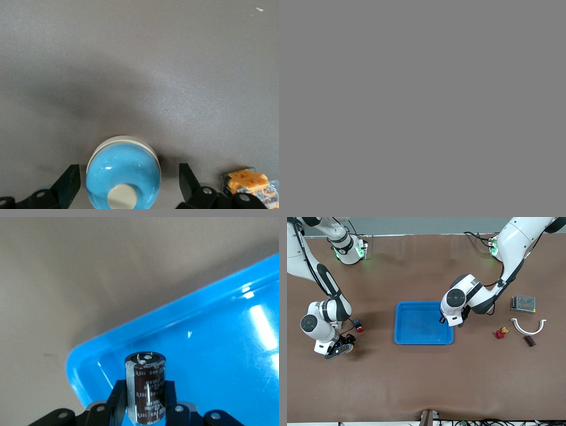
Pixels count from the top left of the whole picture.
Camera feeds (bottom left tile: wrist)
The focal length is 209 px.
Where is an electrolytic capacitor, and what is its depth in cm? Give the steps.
Pixel: (145, 388)
Opposite edges: (144, 352), (145, 424)
Size in pixels = √((145 − 144)² + (424 − 352)²) = 72 px
Actual size ≈ 5.2 cm
Distance = focal length × actual size ÷ size in pixels = 209 × 5.2 ÷ 72 = 15.1 cm
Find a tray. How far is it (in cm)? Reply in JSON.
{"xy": [210, 329], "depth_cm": 20.3}
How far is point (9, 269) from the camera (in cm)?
23.3
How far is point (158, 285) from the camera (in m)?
0.205
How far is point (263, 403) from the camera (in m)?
0.213
